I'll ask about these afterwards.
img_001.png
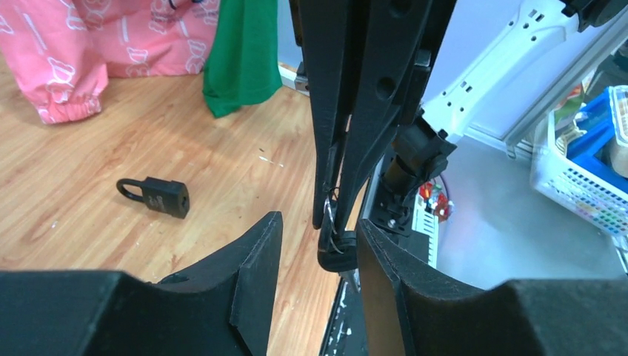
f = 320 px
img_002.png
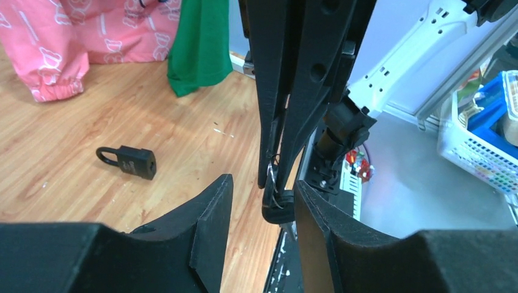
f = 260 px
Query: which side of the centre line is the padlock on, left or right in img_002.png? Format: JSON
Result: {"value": "left"}
